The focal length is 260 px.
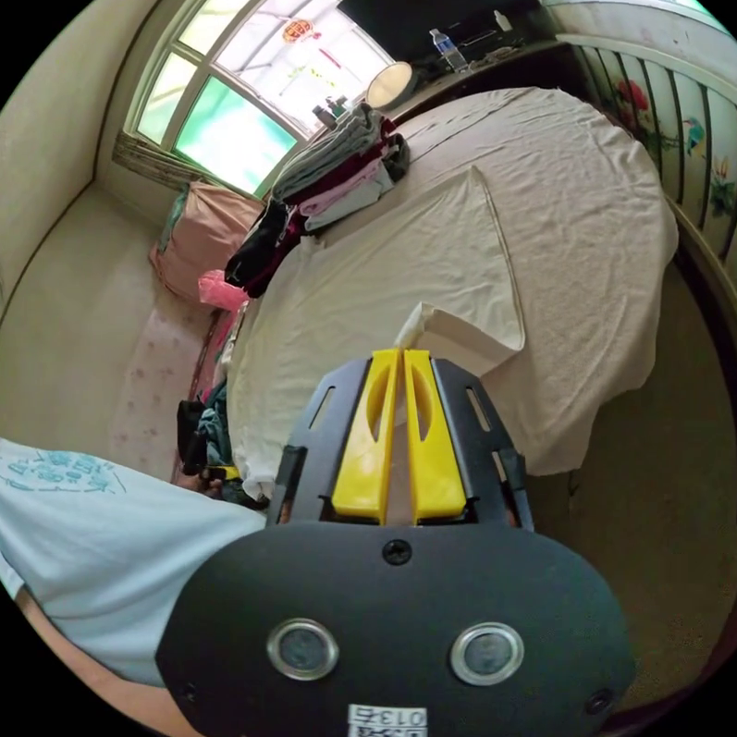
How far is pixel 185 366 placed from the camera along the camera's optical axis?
9.408 ft

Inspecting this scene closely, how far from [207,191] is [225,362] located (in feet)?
6.427

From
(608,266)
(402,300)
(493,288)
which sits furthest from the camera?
(402,300)

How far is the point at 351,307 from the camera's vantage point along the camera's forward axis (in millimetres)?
578

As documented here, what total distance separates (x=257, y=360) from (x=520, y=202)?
0.876 meters

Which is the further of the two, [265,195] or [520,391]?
[265,195]

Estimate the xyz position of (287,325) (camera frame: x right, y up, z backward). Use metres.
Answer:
(-0.259, 0.135, -0.793)

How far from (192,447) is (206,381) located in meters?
1.863

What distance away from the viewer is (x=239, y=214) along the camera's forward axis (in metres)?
2.146

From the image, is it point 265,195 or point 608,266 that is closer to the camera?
point 608,266

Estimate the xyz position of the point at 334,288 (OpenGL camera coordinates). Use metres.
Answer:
(-0.094, 0.214, -0.672)

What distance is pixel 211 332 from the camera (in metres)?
3.059

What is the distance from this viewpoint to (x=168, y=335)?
2.727 m

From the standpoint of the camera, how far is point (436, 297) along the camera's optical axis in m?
0.412

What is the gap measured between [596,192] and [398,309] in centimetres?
41.5

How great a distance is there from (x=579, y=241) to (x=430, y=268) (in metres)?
0.261

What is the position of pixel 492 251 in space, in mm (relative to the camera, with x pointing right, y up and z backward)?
(198, 190, -360)

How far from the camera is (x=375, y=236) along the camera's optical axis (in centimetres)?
63.4

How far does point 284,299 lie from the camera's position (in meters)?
0.908

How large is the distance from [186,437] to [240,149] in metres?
2.943

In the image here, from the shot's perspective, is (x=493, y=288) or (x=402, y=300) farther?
(x=402, y=300)

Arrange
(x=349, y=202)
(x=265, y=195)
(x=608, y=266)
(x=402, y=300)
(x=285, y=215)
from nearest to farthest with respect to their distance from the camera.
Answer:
(x=608, y=266)
(x=402, y=300)
(x=349, y=202)
(x=285, y=215)
(x=265, y=195)

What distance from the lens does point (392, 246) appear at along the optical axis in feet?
1.841
